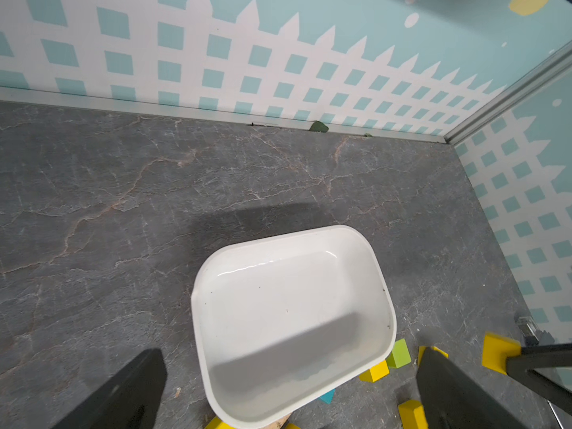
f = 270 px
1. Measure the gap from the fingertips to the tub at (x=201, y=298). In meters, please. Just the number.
0.199
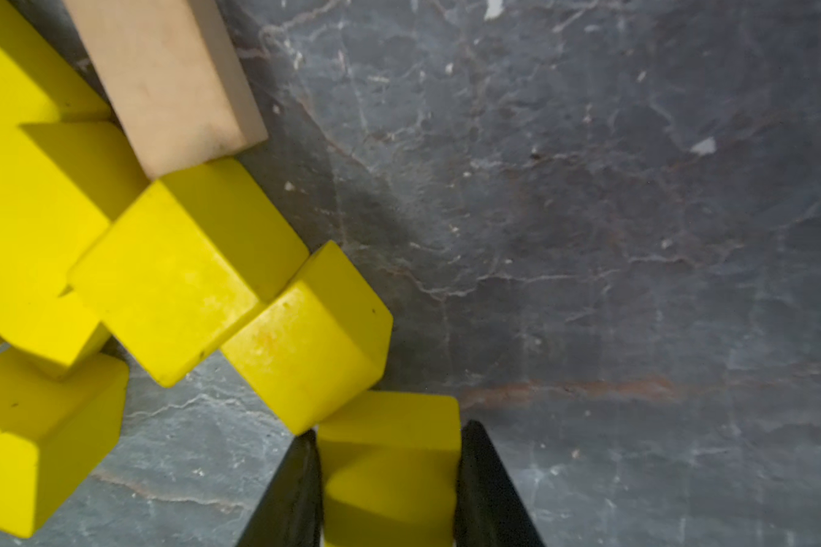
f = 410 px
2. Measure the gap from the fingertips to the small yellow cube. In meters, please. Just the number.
0.010
